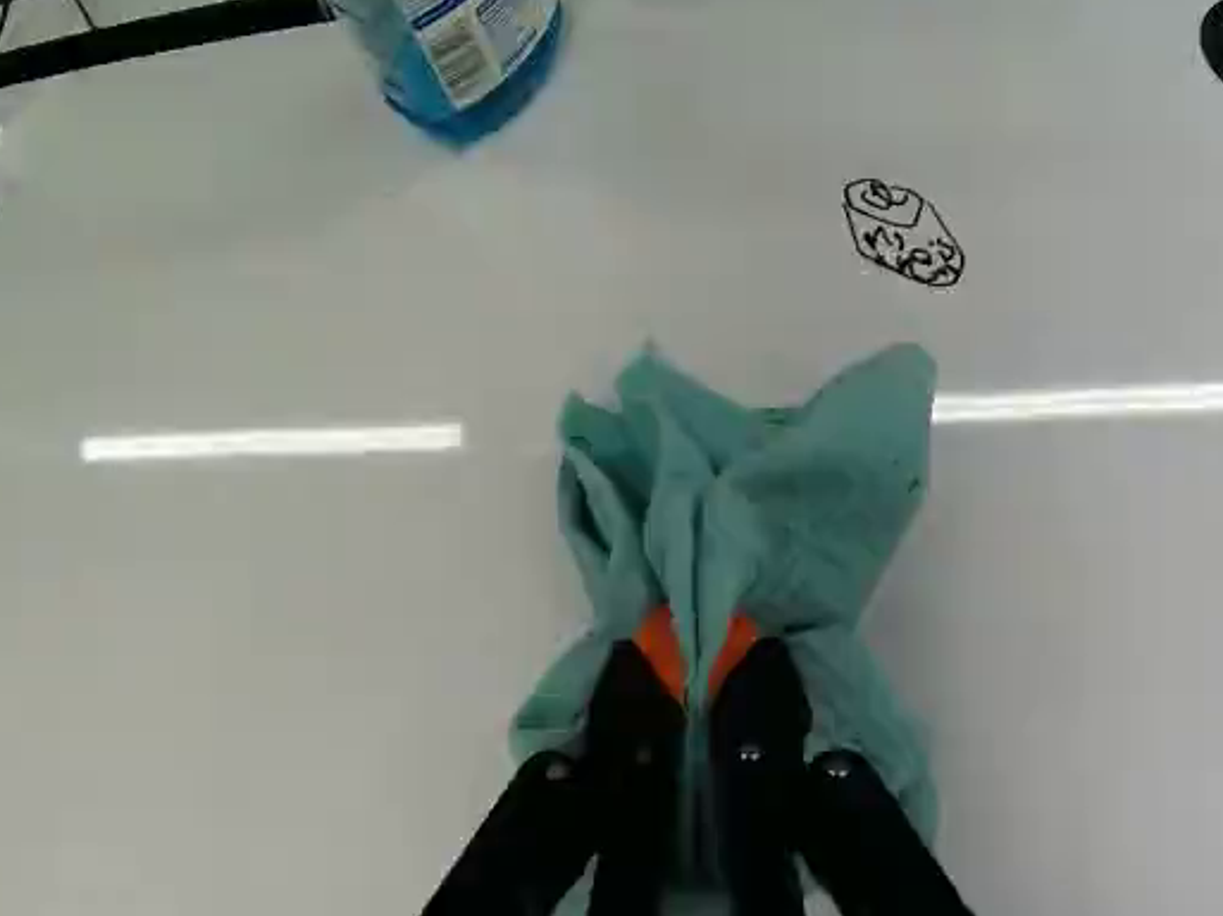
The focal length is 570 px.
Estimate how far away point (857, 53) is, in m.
0.320
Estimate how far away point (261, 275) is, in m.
0.313
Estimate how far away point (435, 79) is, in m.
0.283
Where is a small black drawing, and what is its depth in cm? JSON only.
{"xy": [904, 234], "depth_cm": 29.3}
